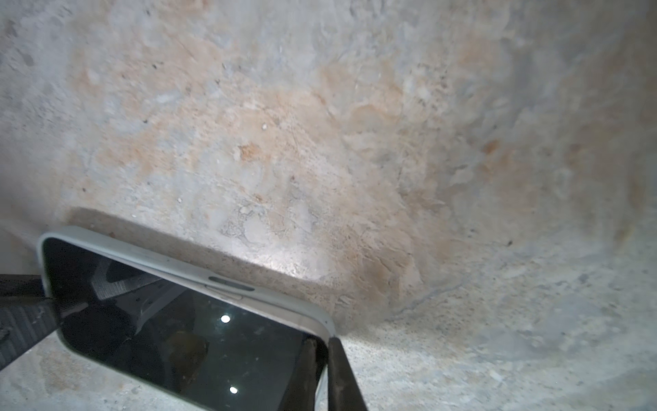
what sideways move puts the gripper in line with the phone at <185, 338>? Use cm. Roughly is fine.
6 centimetres to the left
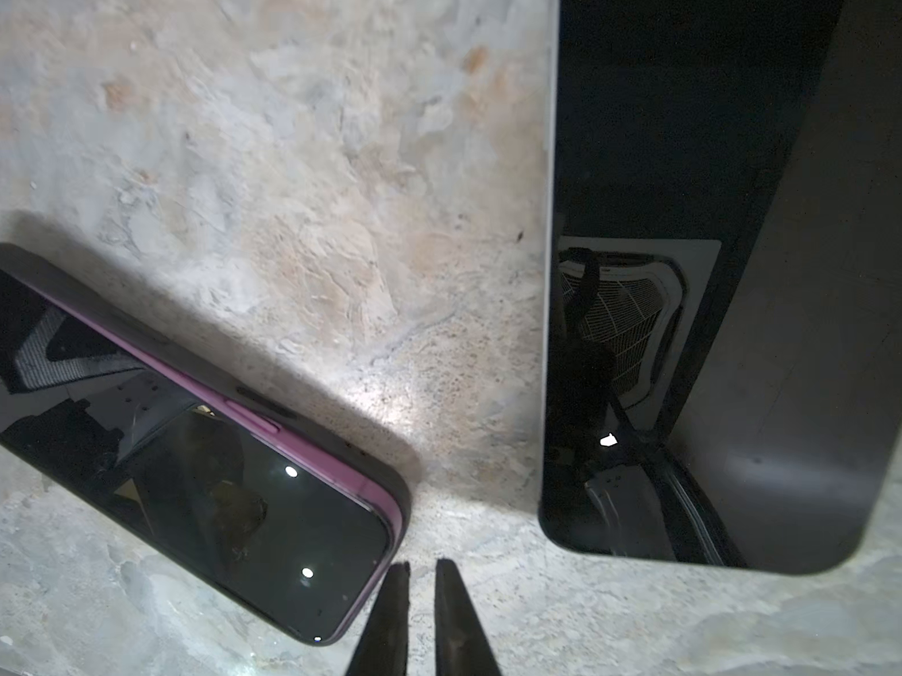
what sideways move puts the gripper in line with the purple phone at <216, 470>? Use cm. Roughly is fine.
6 centimetres to the left
